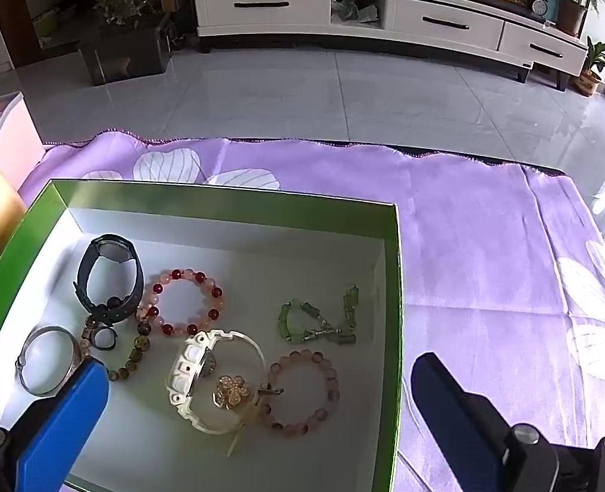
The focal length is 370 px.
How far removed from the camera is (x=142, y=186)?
246mm

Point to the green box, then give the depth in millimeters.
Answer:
(391, 343), 194 millimeters

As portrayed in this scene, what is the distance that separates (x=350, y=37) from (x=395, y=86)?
0.361 meters

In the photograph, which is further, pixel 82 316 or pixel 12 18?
pixel 12 18

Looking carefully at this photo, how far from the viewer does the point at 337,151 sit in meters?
0.386

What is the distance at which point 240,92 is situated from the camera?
1.313 metres

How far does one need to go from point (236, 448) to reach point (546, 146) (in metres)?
1.587

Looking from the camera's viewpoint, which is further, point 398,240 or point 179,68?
point 179,68

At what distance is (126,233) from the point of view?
0.292 metres

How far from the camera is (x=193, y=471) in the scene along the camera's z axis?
19.2 centimetres

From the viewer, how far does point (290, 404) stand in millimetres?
223

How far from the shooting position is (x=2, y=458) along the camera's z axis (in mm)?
48

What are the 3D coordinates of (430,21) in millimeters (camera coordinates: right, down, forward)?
(611, -1011, 1369)

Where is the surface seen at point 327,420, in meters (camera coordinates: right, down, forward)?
(0.018, 0.112, 0.217)

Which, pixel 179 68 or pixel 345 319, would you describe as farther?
pixel 179 68

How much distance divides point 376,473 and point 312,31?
1681 millimetres

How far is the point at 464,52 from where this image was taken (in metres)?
1.473
